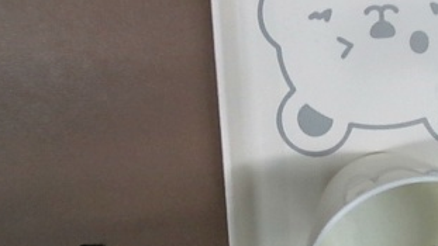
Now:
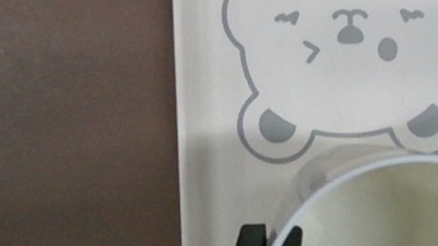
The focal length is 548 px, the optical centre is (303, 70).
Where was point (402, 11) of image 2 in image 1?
[432, 5]
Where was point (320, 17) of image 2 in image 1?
[352, 14]
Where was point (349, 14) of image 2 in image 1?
[381, 10]
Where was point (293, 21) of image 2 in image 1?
[326, 19]
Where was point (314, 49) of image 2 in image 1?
[348, 45]
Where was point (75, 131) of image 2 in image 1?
[123, 132]
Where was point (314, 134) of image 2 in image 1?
[351, 126]
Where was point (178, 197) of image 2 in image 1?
[222, 192]
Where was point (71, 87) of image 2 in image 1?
[118, 90]
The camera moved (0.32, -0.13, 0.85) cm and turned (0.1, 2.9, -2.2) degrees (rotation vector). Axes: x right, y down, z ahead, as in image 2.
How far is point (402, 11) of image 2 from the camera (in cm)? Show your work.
In image 1: (432, 5)
Lens distortion: small
With the camera's turn undone = (432, 5) rotated by (-0.1, -2.9, 2.2) degrees = (405, 11)
Disparity in x = 405 - 402 = 3 px, too small to triangulate
Estimated depth ~ 22.7 cm
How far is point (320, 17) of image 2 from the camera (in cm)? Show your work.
In image 1: (352, 14)
Lens distortion: small
With the camera's turn undone = (352, 14) rotated by (-0.1, -2.9, 2.2) degrees = (326, 17)
Disparity in x = 326 - 320 = 6 px, too small to triangulate
Estimated depth ~ 22.5 cm
